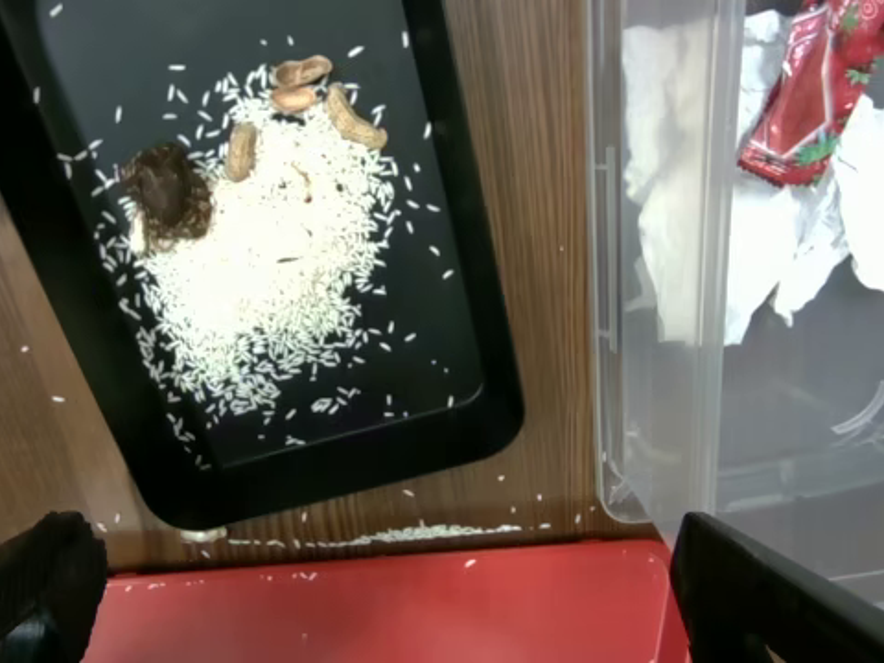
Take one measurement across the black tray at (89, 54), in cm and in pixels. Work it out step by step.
True span ~ 19.7 cm
Edges: (37, 269), (475, 178)
Span in the image = sqrt((475 - 37)**2 + (269 - 178)**2) = 447 px
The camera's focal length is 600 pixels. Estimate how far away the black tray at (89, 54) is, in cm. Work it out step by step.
Distance = focal length * true span / span in the image = 600 * 19.7 / 447 = 26.4 cm
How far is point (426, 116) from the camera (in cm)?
27.2
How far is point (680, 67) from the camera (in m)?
0.242
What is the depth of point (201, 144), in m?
0.270
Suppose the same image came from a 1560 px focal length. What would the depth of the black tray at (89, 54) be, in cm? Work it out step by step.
Distance = focal length * true span / span in the image = 1560 * 19.7 / 447 = 68.8 cm
